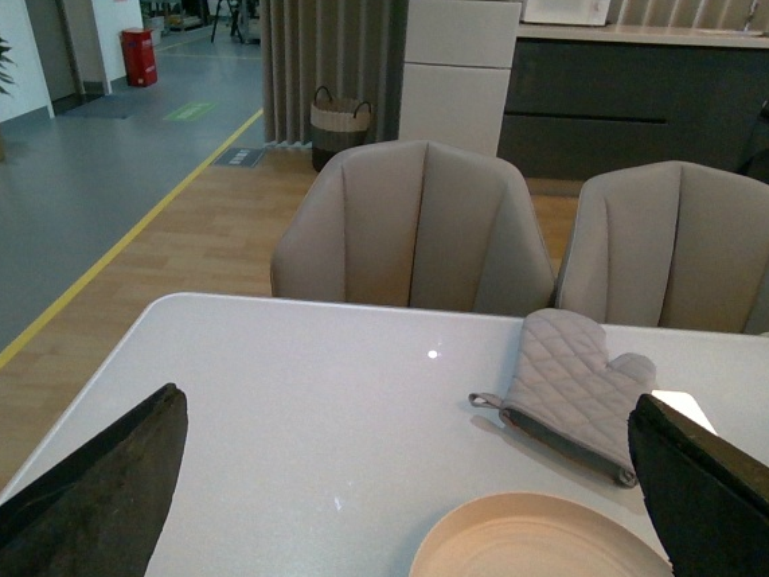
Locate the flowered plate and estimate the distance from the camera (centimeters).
I can't spot any flowered plate.
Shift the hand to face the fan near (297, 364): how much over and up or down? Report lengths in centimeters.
This image doesn't seem to have a fan in it.
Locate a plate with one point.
(545, 556)
